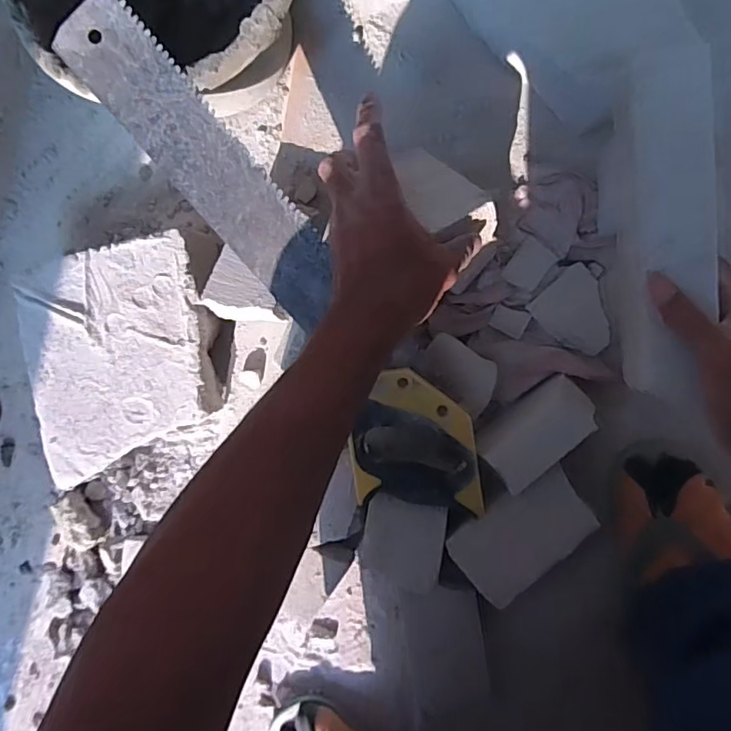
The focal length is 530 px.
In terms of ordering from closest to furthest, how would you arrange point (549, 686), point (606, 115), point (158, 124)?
point (158, 124) < point (606, 115) < point (549, 686)

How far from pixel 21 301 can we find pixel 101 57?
26.6 centimetres

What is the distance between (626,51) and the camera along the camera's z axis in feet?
1.471

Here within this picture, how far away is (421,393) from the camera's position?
0.461 metres

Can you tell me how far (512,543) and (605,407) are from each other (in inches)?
5.97

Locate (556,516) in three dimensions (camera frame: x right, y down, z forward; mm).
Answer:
(168, 129, 480)

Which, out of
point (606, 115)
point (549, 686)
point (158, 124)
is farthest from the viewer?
point (549, 686)

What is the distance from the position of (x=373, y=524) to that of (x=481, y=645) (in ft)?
0.521

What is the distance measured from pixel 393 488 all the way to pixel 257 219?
26.6 cm

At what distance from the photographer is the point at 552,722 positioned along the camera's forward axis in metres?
0.534

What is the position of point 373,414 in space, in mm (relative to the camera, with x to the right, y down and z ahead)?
(8, 39, 465)

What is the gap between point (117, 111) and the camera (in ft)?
1.350

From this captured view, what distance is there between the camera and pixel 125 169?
23.30 inches

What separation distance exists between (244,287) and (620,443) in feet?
1.253

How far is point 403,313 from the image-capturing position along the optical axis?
1.138ft

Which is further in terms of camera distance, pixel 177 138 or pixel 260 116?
pixel 260 116

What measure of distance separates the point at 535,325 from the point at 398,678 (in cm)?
37.4

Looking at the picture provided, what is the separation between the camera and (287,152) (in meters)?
0.554

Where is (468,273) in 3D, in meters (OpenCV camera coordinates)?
(0.100, -0.092, 0.498)

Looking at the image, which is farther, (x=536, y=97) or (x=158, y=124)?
(x=536, y=97)

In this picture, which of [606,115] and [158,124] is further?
[606,115]

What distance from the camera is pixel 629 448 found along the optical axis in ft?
1.649

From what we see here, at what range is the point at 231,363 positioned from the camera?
0.552 meters
